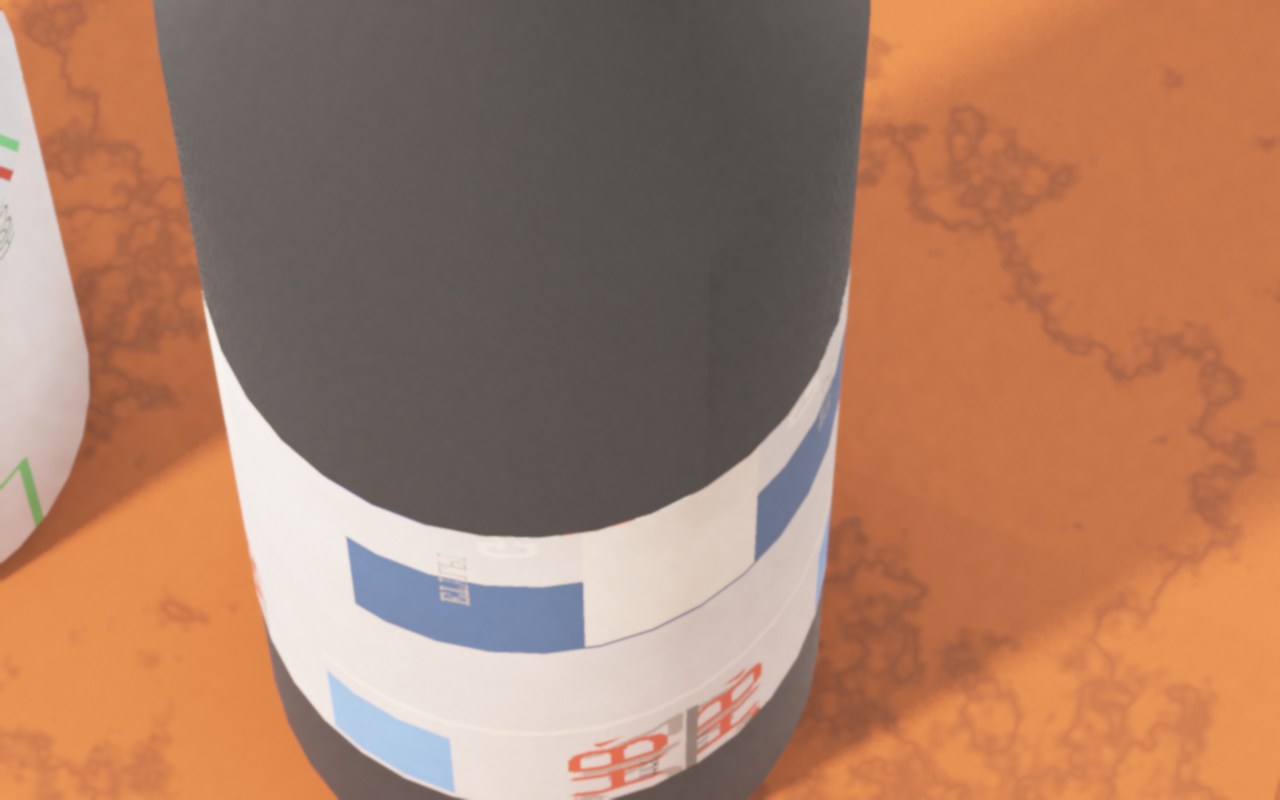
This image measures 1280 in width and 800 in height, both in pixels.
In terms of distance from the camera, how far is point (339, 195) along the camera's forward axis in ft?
2.215

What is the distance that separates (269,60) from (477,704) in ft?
0.551

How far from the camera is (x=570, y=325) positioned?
2.252 ft

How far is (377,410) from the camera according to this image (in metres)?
0.720

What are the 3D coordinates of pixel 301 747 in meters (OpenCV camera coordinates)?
(-0.054, 0.055, 0.903)

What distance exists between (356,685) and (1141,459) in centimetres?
15.5

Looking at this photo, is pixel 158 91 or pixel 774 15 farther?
pixel 158 91

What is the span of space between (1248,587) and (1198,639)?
0.012m

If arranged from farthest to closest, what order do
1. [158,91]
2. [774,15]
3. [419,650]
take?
[158,91] → [419,650] → [774,15]

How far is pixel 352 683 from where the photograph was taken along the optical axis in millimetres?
833

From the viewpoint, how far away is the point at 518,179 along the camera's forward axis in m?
0.667

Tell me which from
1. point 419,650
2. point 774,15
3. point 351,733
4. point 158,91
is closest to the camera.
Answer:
point 774,15

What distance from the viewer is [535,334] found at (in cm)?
68.7

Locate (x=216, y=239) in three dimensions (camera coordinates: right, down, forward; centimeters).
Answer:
(-5.3, -2.0, 71.2)

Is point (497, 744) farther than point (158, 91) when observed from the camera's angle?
No

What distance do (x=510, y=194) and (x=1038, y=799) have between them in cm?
26.0

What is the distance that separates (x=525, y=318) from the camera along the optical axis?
26.87 inches

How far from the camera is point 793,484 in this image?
0.789 meters

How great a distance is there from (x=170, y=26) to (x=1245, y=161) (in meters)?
0.297

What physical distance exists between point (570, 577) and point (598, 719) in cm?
6.1

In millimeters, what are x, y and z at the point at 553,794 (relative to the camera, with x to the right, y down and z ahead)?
(-13, 59, 853)

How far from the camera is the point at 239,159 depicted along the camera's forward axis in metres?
0.683
